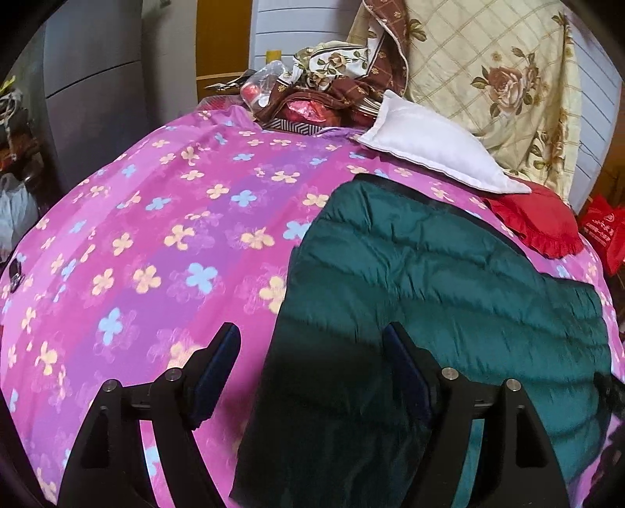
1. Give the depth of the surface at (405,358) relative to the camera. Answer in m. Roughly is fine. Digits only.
0.09
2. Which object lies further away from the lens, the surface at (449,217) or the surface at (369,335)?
surface at (449,217)
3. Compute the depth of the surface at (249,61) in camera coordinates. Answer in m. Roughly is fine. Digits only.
0.76
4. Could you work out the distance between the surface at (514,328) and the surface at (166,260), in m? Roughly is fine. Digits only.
0.33
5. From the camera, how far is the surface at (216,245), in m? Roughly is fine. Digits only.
0.27
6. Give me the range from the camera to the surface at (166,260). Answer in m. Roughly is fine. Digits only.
0.24
